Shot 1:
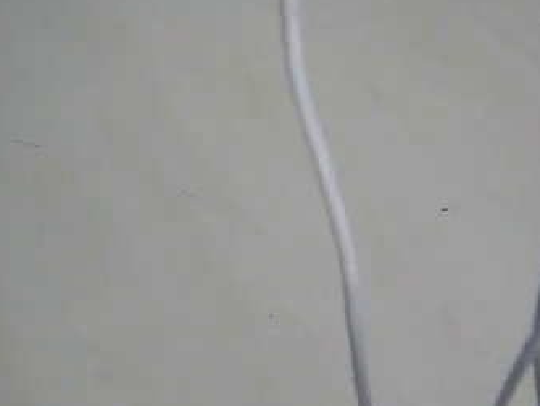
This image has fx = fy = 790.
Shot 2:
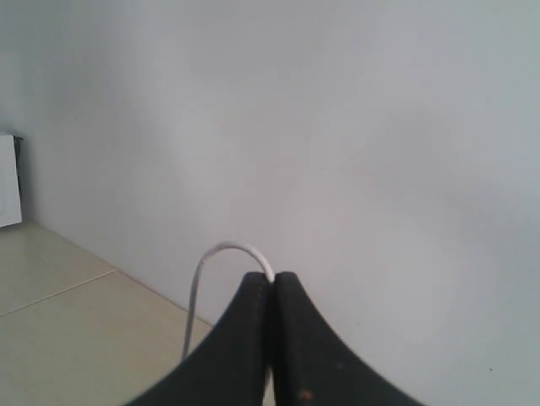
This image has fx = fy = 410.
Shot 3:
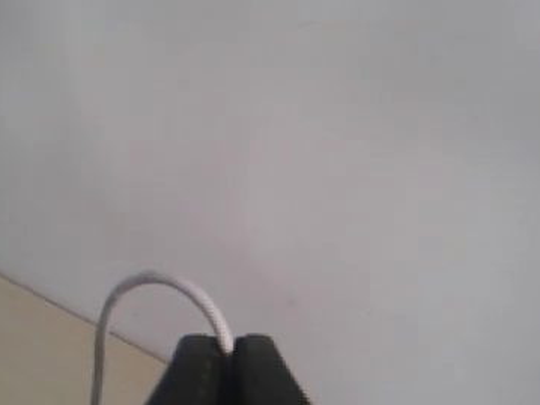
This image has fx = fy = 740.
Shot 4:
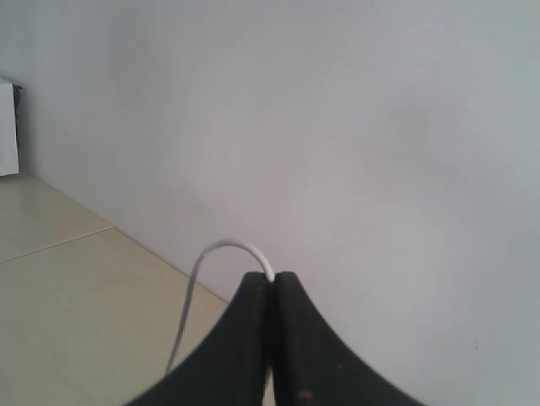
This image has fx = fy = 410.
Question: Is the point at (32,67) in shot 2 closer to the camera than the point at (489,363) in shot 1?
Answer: no

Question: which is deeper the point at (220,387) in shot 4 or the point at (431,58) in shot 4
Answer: the point at (431,58) in shot 4

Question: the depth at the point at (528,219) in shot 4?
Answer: approximately 444 mm

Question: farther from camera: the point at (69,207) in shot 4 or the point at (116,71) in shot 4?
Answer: the point at (69,207) in shot 4

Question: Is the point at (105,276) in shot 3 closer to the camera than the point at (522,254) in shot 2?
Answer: no

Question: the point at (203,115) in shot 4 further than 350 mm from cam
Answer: yes

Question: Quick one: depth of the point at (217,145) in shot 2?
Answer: approximately 704 mm

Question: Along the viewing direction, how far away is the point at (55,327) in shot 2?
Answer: approximately 808 mm

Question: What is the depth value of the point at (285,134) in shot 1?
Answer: approximately 521 mm

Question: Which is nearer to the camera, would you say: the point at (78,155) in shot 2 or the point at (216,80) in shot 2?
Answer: the point at (216,80) in shot 2

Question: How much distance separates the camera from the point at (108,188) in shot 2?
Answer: approximately 955 mm

